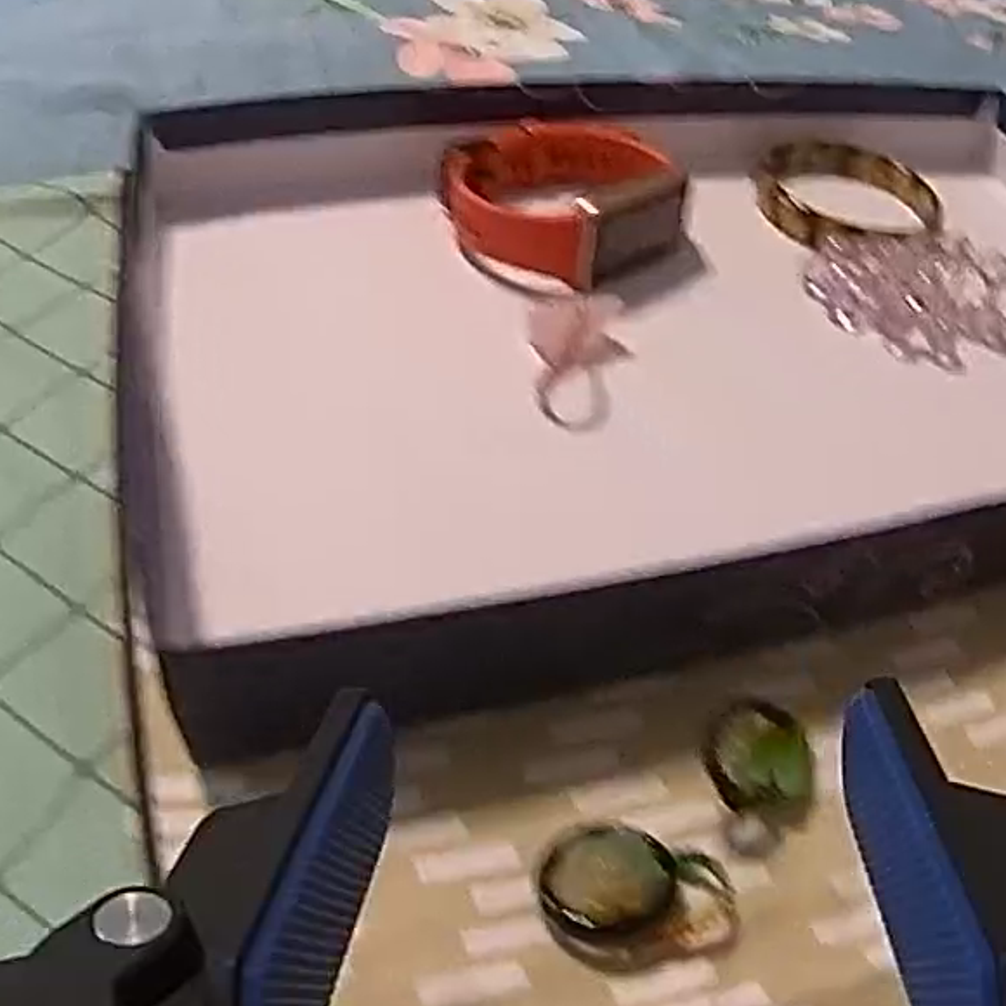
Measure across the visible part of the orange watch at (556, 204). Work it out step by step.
True span ≈ 6.5 cm
Opposite edges: (441, 197), (686, 214)
Span in the image = √((686 − 441)² + (214 − 197)²) = 246 px
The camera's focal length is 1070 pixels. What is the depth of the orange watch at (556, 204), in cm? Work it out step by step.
Distance = focal length × true span / span in the image = 1070 × 6.5 / 246 = 28.3 cm
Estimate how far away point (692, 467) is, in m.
0.232
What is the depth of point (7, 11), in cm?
49.8
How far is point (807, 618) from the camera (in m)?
0.194
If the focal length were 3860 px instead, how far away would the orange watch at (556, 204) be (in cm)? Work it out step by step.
Distance = focal length × true span / span in the image = 3860 × 6.5 / 246 = 102.0 cm
